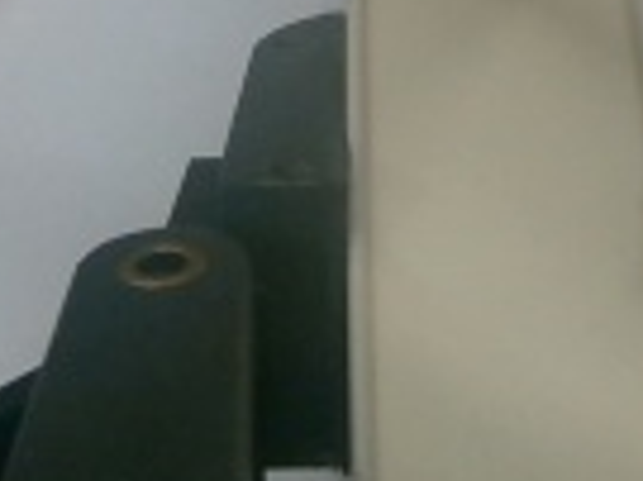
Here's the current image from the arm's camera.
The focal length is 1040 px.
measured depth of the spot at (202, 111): 8 in.
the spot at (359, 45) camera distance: 4 in.
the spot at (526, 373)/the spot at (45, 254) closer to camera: The spot at (526, 373).
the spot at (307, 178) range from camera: 3 in.
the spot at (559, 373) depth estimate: 3 in.
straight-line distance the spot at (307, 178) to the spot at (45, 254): 5 in.
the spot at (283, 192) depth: 3 in.
